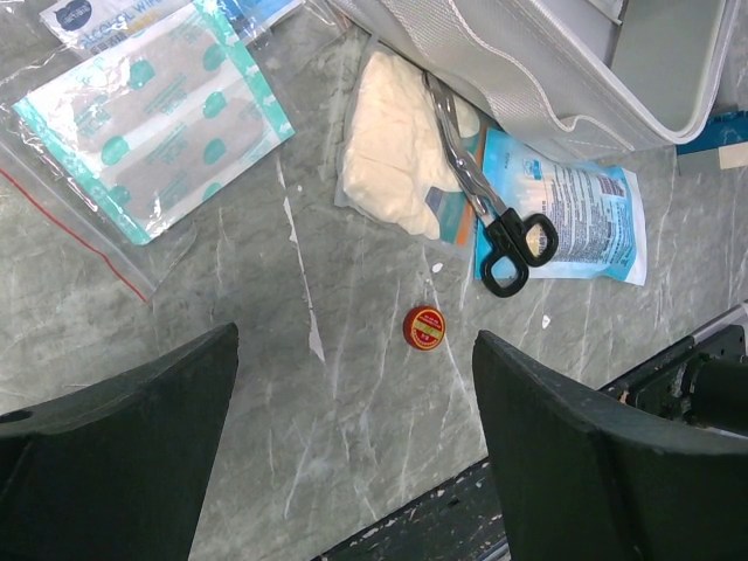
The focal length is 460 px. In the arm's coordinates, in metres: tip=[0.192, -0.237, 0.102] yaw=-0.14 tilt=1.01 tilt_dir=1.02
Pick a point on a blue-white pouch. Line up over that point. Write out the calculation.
Blue-white pouch: pixel (590, 203)
Spot straight below the gripper: (264, 318)
Offset right in the picture ≈ 0.229 m
Offset up in the picture ≈ 0.078 m
Picture right, in the arm's axes = (cos(yaw), sin(yaw)) = (cos(-0.14), sin(-0.14)) = (0.990, -0.140)
Picture up, in the arm's axes = (-sin(yaw), cos(yaw)) = (0.140, 0.990)
Move = offset right × picture right + offset up × picture up = 0.229 × (0.990, -0.140) + 0.078 × (0.140, 0.990) = (0.238, 0.045) m
New position = tip + move = (0.192, -0.237) + (0.238, 0.045) = (0.430, -0.192) m
Distance to move = √(0.238² + 0.045²) = 0.242 m
Lined up already (within 0.02 m)? 0.242 ≥ 0.02, so no
